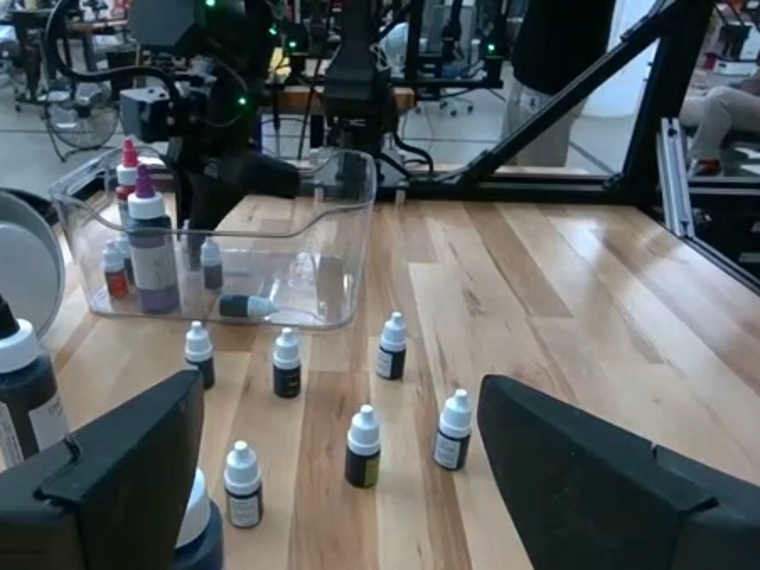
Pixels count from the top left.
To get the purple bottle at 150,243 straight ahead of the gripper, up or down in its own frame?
down
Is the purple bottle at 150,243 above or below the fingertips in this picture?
above
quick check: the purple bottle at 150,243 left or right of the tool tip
left
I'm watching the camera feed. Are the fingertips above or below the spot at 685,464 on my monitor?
above
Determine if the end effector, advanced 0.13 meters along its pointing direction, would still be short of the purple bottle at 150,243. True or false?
true
